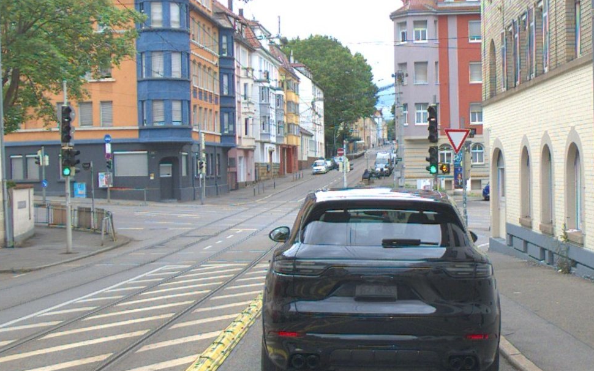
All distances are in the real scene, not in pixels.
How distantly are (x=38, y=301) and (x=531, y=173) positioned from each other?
13346 millimetres

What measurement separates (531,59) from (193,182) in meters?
55.8

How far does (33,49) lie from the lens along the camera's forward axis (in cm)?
3804

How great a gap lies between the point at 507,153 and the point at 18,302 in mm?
15119

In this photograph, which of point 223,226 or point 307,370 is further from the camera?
point 223,226

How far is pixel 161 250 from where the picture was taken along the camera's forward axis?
32597 millimetres

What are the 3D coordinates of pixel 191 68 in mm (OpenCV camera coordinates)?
(-8171, -8686, 78310)

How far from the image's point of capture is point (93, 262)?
92.4 feet

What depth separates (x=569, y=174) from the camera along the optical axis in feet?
65.5

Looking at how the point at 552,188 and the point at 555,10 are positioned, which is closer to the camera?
the point at 555,10

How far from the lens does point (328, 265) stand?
7480mm

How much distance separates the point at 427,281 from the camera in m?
7.33

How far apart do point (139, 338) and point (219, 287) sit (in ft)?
23.9

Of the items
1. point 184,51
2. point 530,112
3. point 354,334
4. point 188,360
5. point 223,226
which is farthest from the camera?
point 184,51

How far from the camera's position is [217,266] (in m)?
24.9

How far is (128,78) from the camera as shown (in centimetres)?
7302

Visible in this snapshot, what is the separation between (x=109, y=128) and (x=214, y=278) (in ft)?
176

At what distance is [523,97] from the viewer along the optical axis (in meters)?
24.9

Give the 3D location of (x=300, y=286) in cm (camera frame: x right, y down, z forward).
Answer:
(3, 73, 747)

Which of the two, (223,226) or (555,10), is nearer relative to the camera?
(555,10)

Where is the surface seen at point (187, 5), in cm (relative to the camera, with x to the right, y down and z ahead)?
(-795, -1247, 7300)

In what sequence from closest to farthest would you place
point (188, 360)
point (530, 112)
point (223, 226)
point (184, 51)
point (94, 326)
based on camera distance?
point (188, 360), point (94, 326), point (530, 112), point (223, 226), point (184, 51)

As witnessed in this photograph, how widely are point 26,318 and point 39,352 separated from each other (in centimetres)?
361
